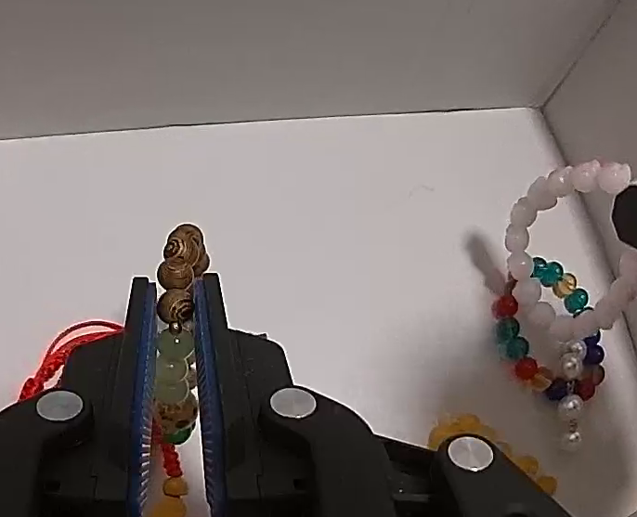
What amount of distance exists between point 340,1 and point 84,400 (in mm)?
169

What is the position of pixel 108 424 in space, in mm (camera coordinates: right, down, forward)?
(-28, 24, 73)

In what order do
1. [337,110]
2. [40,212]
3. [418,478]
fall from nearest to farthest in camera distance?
[418,478] < [40,212] < [337,110]

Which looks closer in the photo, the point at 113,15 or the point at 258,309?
the point at 113,15

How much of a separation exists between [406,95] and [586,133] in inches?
4.17

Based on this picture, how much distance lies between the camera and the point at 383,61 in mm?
233

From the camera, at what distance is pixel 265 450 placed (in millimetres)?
75

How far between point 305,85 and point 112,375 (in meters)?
0.18

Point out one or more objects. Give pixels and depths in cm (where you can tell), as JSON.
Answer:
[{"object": "open white cardboard box", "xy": [178, 32], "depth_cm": 18.5}, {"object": "multicoloured bead bracelet", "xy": [521, 342]}, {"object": "brown wooden bead bracelet", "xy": [183, 256]}, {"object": "red cord", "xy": [64, 342]}]

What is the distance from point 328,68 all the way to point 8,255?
14.9 centimetres

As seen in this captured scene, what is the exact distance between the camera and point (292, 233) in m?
0.23

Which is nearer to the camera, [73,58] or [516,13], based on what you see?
[73,58]

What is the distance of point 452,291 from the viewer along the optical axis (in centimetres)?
24.1

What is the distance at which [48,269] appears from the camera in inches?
7.69

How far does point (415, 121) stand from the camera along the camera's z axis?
27.5 cm

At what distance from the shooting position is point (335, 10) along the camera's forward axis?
0.647ft

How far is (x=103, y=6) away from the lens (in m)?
0.16

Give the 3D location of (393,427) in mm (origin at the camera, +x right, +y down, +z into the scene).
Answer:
(31, 64, 211)
